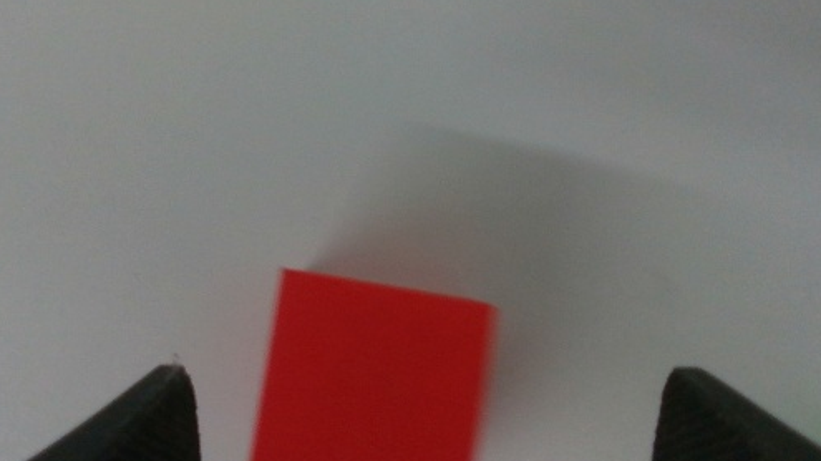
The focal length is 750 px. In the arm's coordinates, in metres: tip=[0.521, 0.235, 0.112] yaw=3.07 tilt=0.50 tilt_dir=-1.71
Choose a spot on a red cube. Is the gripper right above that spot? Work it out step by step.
Red cube: at (370, 412)
Going straight down, the gripper lands at: (401, 410)
Error right in the image ≈ -0.007 m
Error up in the image ≈ -0.001 m
Image right, in the arm's axes = (cos(yaw), sin(yaw)) = (cos(3.07), sin(3.07)) = (-0.997, 0.072)
Image up, in the arm's axes = (-sin(yaw), cos(yaw)) = (-0.072, -0.997)
Move = error right · image right + error up · image up = -0.007 · (-0.997, 0.072) + (-0.001) · (-0.072, -0.997) = (0.007, 0.000) m
Target = tip + move = (0.521, 0.235) + (0.007, 0.000) = (0.528, 0.235) m
Distance to move = √(0.007² + 0.000²) = 0.007 m
Lined up (within 0.02 m)? 0.007 < 0.02, so yes
